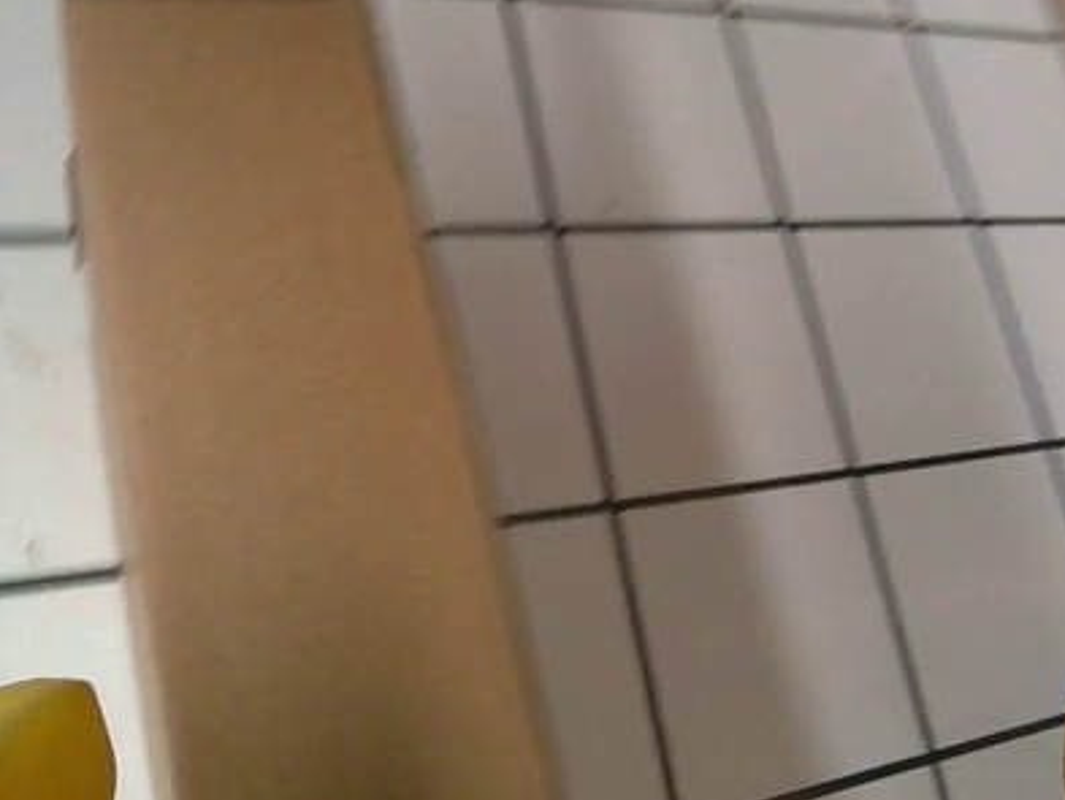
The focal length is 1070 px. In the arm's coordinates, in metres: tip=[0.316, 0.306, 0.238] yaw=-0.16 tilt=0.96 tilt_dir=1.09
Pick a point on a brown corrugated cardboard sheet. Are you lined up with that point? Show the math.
Brown corrugated cardboard sheet: pixel (348, 741)
Spot straight below the gripper: (390, 764)
Error right in the image: about -0.006 m
Error up in the image: about 0.003 m
Image right, in the arm's axes = (cos(yaw), sin(yaw)) = (cos(-0.16), sin(-0.16)) = (0.987, -0.159)
Image up, in the arm's axes = (-sin(yaw), cos(yaw)) = (0.159, 0.987)
Move = error right * image right + error up * image up = -0.006 * (0.987, -0.159) + 0.003 * (0.159, 0.987) = (-0.005, 0.004) m
Goal = tip + move = (0.316, 0.306) + (-0.005, 0.004) = (0.311, 0.310) m
Distance to move = sqrt((-0.005)^2 + 0.004^2) = 0.006 m
Lined up (within 0.02 m)? 0.006 < 0.02, so yes
